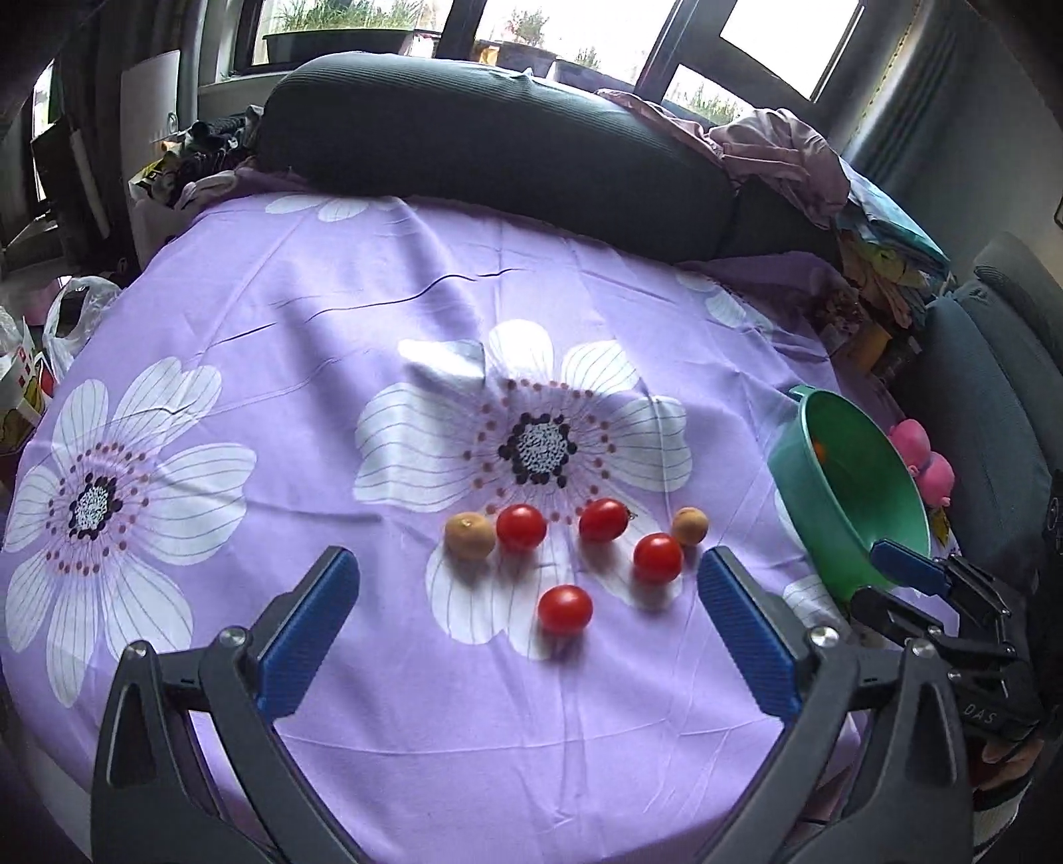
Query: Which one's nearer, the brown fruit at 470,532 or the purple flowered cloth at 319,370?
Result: brown fruit
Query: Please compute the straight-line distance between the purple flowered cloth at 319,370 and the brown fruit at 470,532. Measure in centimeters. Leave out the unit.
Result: 15.1
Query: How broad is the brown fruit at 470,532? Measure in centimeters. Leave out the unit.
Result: 2.7
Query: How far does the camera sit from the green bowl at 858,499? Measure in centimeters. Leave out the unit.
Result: 33.4
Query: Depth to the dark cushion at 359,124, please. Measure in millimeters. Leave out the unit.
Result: 397
